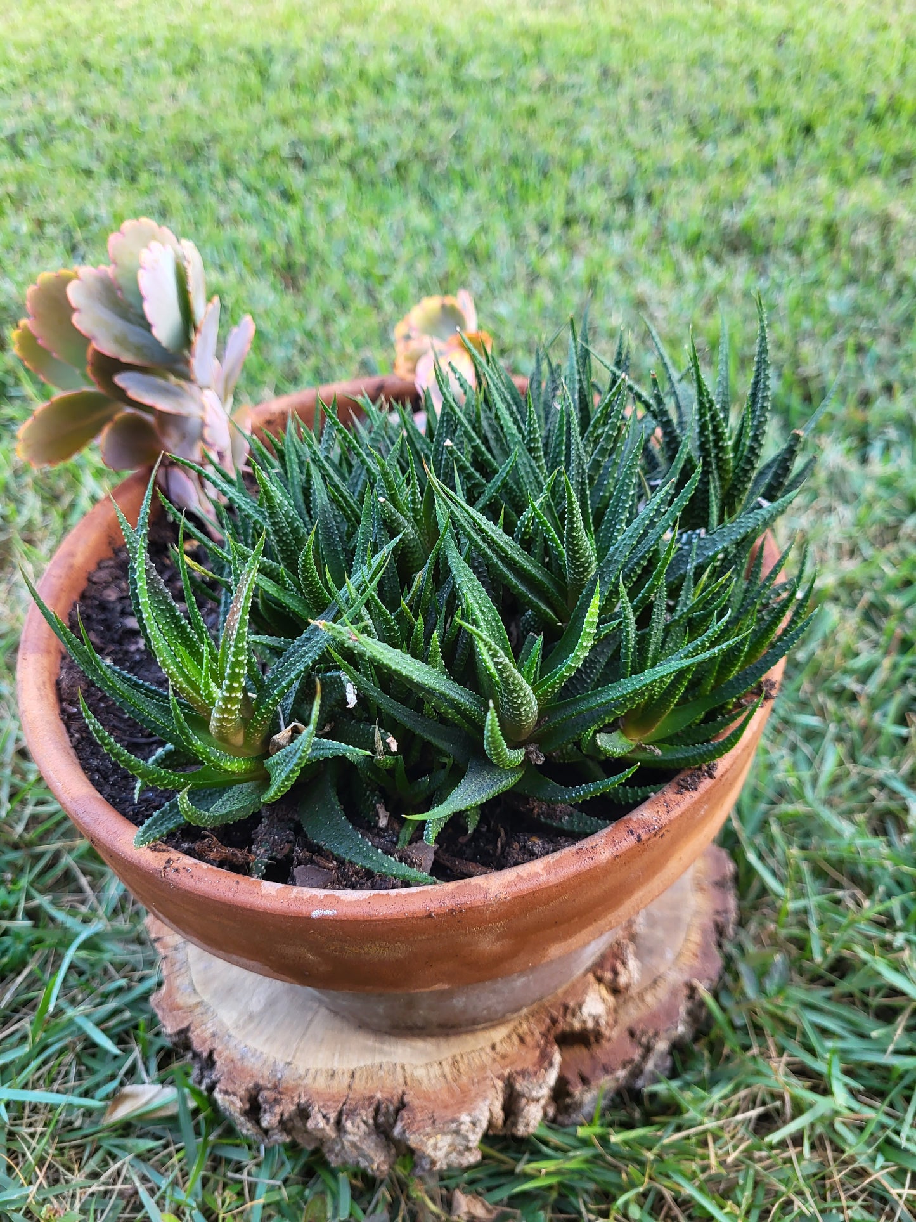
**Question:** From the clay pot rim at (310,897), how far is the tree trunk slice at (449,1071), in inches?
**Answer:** 6.2 in.

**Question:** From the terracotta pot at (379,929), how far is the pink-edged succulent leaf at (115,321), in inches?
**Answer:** 10.8 in.

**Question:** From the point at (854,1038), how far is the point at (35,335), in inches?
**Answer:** 18.2 in.

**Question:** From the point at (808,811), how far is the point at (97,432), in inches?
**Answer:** 15.1 in.

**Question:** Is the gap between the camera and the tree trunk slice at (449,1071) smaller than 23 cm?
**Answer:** No.

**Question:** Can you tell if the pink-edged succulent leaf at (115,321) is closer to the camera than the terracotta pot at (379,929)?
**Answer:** No.

